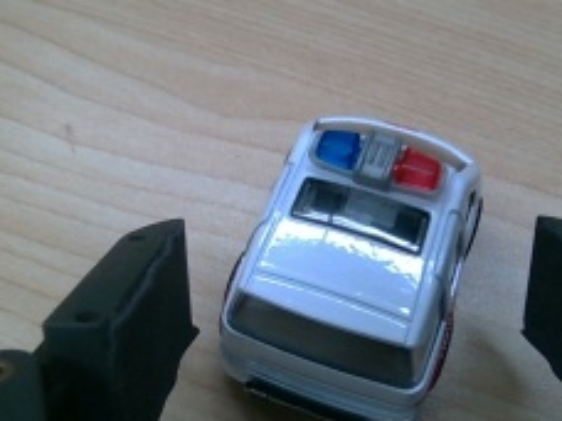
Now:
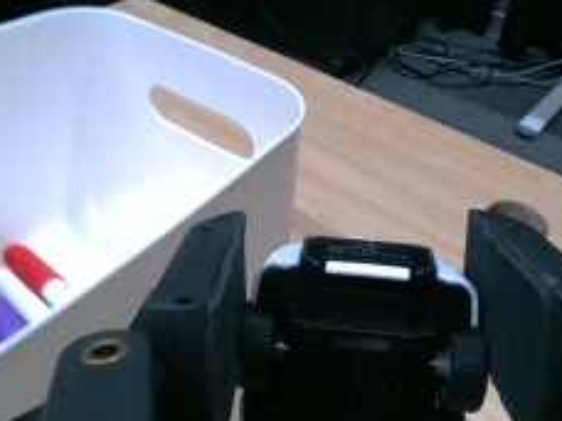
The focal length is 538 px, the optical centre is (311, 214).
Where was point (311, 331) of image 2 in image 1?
moved
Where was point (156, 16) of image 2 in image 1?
out of view
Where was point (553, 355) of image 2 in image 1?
on the gripper
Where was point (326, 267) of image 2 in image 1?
moved
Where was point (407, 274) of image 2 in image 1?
moved
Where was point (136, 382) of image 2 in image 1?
on the gripper
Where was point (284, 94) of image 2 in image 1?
out of view
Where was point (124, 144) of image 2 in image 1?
out of view
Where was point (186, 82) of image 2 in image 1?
out of view
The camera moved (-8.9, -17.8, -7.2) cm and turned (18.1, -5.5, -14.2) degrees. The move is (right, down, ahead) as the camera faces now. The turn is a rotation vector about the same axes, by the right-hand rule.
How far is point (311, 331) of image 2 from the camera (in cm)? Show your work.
Match in image 1: it moved, so can't triangulate
Estimated depth ≈ 8.9 cm
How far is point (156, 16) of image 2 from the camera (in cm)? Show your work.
Match in image 1: out of view, so can't triangulate
Estimated depth ≈ 65.1 cm
